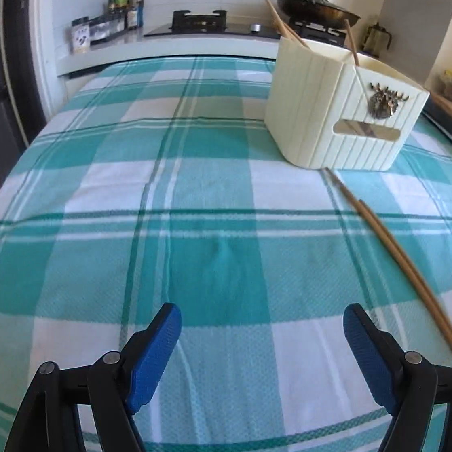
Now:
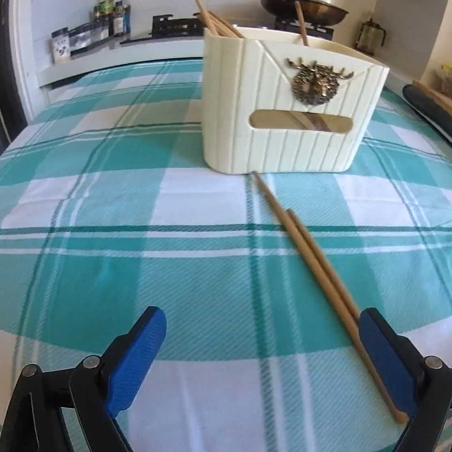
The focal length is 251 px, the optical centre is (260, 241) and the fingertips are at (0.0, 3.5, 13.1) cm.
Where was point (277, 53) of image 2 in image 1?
[364, 78]
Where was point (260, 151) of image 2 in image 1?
[335, 152]
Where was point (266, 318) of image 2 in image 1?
[366, 280]
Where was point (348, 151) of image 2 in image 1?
[393, 155]
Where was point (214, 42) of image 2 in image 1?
[315, 58]
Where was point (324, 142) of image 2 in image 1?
[379, 148]
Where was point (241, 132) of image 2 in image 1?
[325, 136]
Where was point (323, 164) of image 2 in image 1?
[374, 164]
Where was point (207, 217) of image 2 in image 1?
[302, 203]
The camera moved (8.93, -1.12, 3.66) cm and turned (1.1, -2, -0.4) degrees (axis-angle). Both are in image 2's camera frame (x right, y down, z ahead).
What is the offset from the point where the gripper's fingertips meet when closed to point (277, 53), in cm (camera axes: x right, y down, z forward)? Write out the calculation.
Match in image 1: (364, 78)
Lens distortion: too large to triangulate
Estimated depth ~ 14.0 cm
Right of the camera ~ 1.2 cm
Down from the camera ~ -13.2 cm
Offset = (right, down, depth) - fingertips = (1.2, -13.2, 14.0) - (0.0, 3.5, 13.1) = (1.2, -16.7, 0.9) cm
Is that point where the fingertips would close? no
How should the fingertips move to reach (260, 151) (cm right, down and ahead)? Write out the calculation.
Match in image 1: (335, 152)
Lens distortion: too large to triangulate
Estimated depth ~ 21.3 cm
Right of the camera ~ 0.0 cm
Down from the camera ~ -7.9 cm
Offset = (right, down, depth) - fingertips = (0.0, -7.9, 21.3) - (0.0, 3.5, 13.1) = (0.0, -11.4, 8.2) cm
Is that point where the fingertips would close? no
